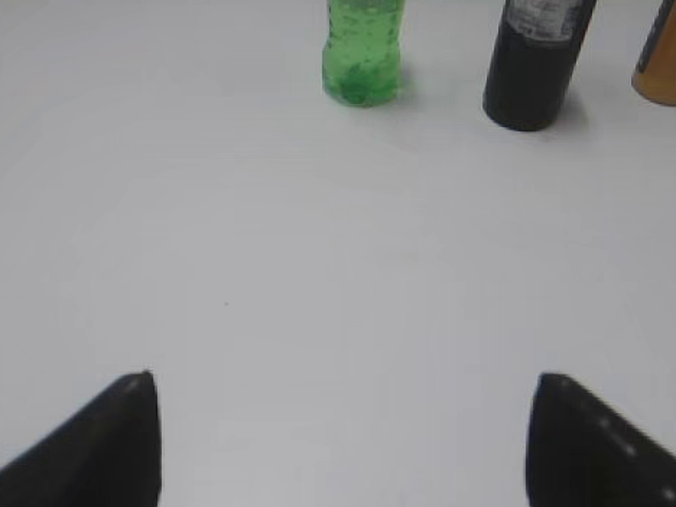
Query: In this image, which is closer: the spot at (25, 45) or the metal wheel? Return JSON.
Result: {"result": null}
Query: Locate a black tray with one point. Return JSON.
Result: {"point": null}
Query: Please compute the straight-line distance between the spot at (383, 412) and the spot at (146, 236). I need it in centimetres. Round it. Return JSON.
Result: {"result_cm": 18}
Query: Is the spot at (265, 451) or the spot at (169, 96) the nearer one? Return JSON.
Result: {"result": "spot at (265, 451)"}
